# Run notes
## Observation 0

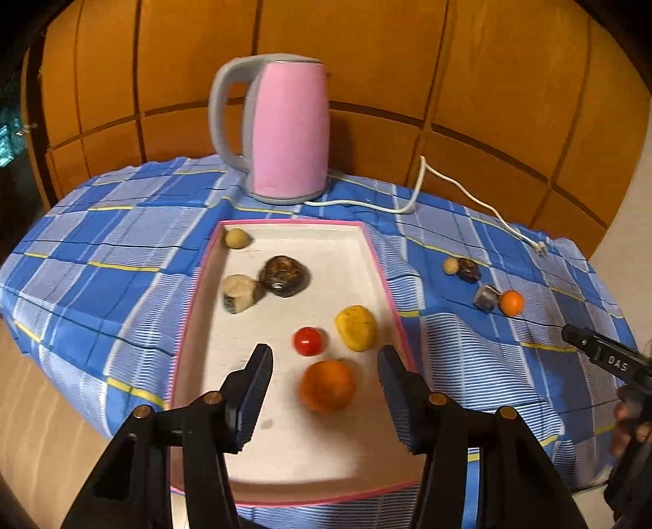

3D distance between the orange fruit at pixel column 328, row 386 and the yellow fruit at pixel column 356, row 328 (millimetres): 68
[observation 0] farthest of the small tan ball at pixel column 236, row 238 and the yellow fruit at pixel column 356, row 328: small tan ball
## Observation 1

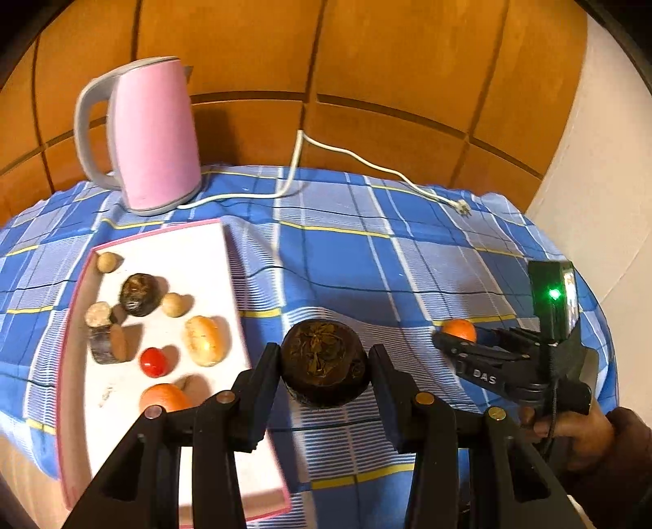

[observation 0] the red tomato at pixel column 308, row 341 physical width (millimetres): 25
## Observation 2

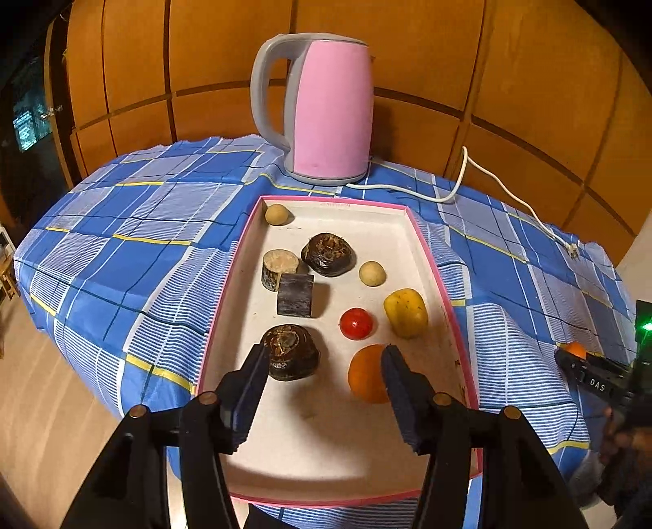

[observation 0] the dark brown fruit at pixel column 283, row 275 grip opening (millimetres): 49
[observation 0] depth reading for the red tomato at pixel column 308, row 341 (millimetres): 205
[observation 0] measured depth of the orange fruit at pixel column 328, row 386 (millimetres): 165
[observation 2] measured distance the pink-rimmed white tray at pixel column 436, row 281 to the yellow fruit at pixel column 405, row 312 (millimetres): 50
